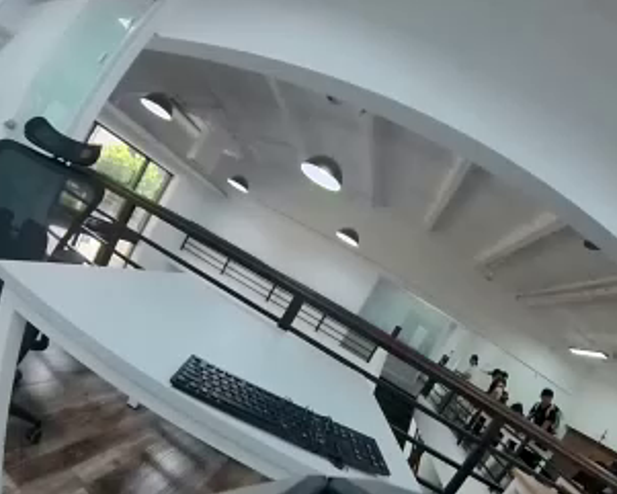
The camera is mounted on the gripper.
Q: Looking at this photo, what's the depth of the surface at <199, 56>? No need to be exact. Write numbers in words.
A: two hundred twelve centimetres
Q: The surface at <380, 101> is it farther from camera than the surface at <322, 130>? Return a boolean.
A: false
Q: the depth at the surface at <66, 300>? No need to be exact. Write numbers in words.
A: fifty-one centimetres
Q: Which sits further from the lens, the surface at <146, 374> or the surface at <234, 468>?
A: the surface at <234, 468>
